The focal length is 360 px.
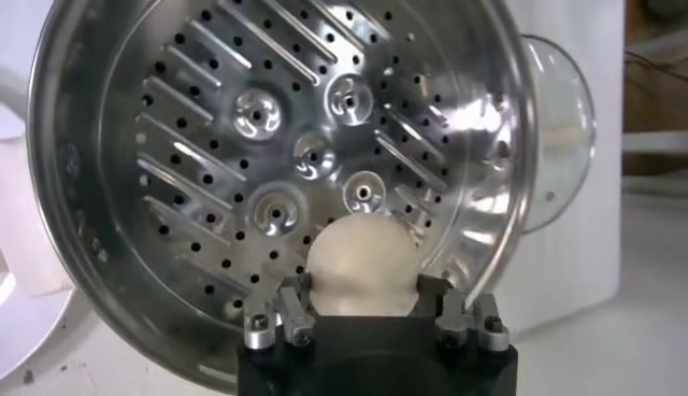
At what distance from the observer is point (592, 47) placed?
562 mm

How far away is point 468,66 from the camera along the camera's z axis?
0.276 metres

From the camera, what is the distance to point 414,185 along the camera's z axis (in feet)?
0.998

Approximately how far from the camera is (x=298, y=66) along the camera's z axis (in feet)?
0.851

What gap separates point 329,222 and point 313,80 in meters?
0.110

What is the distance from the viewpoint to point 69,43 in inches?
6.45

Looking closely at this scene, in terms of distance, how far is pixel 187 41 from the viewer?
0.233 meters

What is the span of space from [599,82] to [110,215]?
0.691 meters

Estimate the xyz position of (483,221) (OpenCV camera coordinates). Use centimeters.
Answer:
(10.7, 1.5, 28.1)

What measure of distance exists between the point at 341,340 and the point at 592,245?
631 millimetres

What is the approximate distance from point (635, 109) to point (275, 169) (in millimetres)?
1766

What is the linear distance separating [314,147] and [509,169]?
0.488 feet

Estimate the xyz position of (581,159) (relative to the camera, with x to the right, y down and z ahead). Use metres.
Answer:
(0.383, -0.070, 0.581)

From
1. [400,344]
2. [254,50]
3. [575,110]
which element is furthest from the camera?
[575,110]

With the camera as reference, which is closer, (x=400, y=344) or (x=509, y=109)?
(x=400, y=344)

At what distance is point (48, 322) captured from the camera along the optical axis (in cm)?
33.9

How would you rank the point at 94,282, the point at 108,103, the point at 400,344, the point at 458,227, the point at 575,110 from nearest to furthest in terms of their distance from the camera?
the point at 400,344, the point at 94,282, the point at 108,103, the point at 458,227, the point at 575,110

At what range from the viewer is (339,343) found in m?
0.148

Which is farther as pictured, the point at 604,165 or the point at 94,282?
the point at 604,165

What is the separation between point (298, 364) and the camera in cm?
13.5

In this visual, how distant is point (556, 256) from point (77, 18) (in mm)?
657

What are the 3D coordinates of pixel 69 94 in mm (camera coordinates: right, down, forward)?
(-139, -54, 176)

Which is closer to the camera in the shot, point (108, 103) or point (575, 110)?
point (108, 103)
